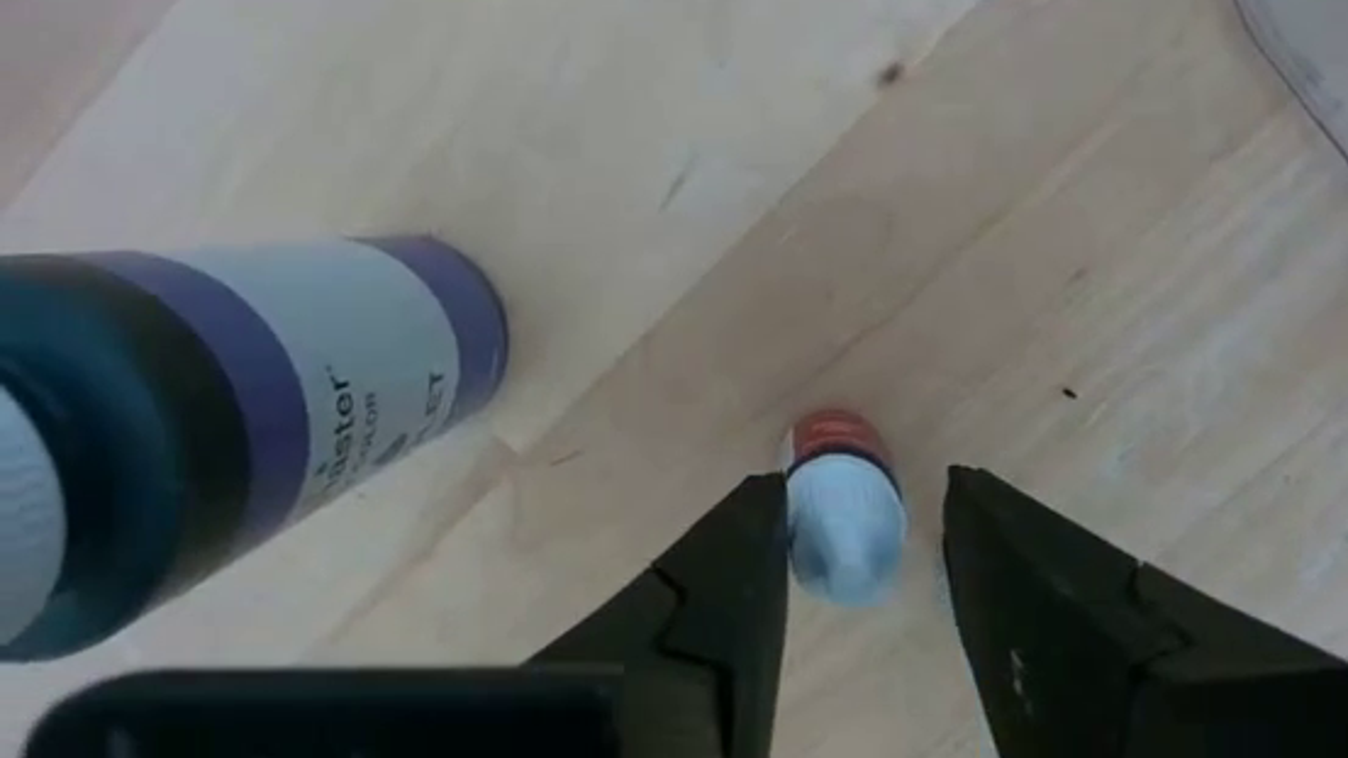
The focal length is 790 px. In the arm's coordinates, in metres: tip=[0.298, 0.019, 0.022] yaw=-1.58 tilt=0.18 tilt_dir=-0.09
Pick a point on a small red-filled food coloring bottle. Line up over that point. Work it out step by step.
Small red-filled food coloring bottle: at (847, 498)
Spot straight below the gripper: (859, 488)
Gap right in the picture ≈ -0.002 m
Gap up in the picture ≈ 0.002 m
Picture right, in the arm's axes = (cos(yaw), sin(yaw)) = (cos(-1.58), sin(-1.58)) = (-0.009, -1.000)
Picture up, in the arm's axes = (-sin(yaw), cos(yaw)) = (1.000, -0.009)
Move = gap right × picture right + gap up × picture up = -0.002 × (-0.009, -1.000) + 0.002 × (1.000, -0.009) = (0.002, 0.002) m
New position = tip + move = (0.298, 0.019) + (0.002, 0.002) = (0.300, 0.021) m
Distance to move = √(0.002² + 0.002²) = 0.003 m
Lined up before moving (within 0.02 m)? 0.003 < 0.02, so yes
